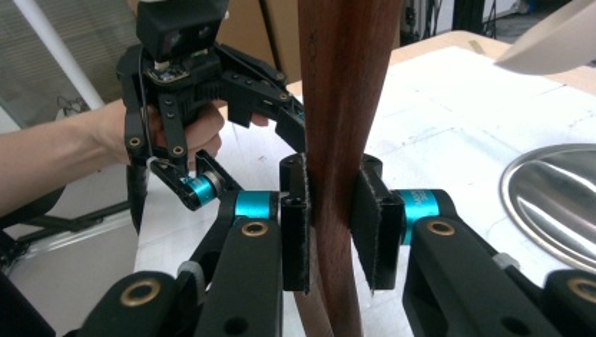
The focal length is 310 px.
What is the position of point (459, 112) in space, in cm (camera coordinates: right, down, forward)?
(18.8, -6.5, 36.3)

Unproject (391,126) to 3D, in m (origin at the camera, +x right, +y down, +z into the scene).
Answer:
(0.111, -0.049, 0.368)

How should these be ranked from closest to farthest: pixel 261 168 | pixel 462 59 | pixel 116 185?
pixel 261 168 → pixel 462 59 → pixel 116 185

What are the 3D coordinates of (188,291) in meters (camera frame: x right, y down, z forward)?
(-0.022, 0.025, 0.062)

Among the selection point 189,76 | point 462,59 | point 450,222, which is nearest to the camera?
point 450,222

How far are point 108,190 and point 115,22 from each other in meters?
1.34

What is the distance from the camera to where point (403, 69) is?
0.48 meters

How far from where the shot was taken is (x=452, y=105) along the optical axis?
1.234 ft

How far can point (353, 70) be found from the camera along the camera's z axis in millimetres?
73

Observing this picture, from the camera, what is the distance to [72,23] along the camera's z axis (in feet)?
6.88

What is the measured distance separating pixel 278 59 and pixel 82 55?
1494 mm

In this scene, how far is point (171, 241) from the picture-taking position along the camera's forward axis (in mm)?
300

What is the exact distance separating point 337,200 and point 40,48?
107.75 inches

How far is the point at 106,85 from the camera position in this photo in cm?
237.4

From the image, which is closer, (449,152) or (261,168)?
(449,152)

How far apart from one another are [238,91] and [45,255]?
1524 millimetres

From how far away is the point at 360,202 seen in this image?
0.09 m

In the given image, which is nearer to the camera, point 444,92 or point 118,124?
point 118,124

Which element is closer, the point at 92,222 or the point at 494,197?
the point at 494,197

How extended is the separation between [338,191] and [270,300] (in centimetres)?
5.0

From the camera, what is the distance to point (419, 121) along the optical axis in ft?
1.20

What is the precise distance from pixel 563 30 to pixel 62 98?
2.66m

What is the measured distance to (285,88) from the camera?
246 millimetres
